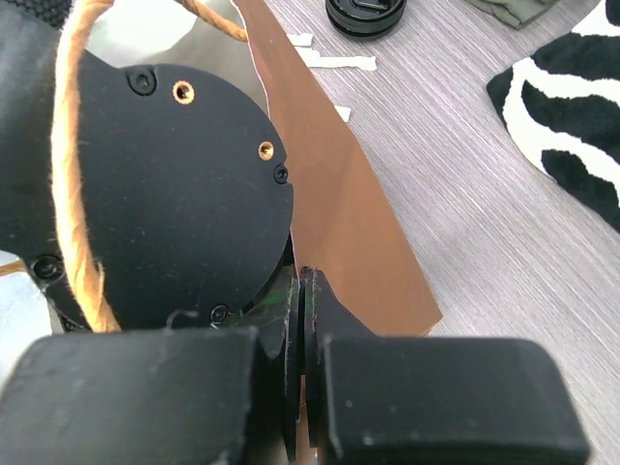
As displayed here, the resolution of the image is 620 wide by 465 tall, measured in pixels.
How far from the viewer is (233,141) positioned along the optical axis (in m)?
0.11

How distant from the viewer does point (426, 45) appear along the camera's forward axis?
0.42 m

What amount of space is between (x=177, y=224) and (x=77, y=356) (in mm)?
70

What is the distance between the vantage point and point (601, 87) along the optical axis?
329 millimetres

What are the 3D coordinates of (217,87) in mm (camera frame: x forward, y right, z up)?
(104, -26, 40)

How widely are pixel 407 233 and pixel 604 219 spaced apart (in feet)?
0.62

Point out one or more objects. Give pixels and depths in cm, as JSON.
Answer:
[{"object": "twine handle", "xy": [74, 174], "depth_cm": 8.4}]

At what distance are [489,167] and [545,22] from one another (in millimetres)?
176

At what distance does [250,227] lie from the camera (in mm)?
114

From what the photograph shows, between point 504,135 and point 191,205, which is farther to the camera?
point 504,135

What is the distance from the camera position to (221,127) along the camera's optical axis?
0.347ft

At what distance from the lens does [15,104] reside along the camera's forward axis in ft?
0.27

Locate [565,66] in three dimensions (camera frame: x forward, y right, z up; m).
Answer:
(0.354, 0.239, 0.156)

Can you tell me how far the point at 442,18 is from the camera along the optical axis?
428 millimetres

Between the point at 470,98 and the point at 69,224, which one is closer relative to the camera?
the point at 69,224

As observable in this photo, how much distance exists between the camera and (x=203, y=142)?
10.3 cm

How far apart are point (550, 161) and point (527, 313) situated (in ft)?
0.50

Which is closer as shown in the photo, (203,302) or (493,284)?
(203,302)
